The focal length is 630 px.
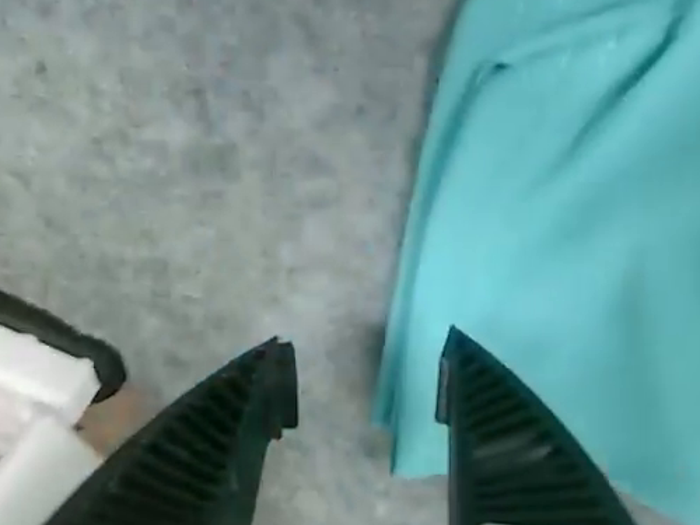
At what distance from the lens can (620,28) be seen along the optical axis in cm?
12.0

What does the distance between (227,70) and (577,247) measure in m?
0.08

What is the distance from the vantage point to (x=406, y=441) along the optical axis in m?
0.17

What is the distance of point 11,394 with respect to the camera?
153 mm

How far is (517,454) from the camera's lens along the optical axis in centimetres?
9.6

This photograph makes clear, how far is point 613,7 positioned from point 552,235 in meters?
0.05

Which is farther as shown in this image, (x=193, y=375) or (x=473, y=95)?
(x=193, y=375)

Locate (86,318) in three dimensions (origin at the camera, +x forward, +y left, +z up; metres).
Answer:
(0.162, 0.068, -0.014)

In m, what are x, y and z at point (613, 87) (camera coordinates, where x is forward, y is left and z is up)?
(0.125, -0.051, 0.034)

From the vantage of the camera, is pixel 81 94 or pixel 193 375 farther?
pixel 193 375

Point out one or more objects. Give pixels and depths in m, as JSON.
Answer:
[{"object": "tabletop", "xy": [102, 111], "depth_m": 0.135}]

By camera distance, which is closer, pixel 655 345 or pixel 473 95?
pixel 473 95

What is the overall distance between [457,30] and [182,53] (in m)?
0.05

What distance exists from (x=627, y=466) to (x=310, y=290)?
0.10m

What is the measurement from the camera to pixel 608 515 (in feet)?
0.28

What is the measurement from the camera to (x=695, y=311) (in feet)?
0.48

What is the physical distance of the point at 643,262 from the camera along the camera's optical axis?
5.60 inches

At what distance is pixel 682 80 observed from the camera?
0.12 meters
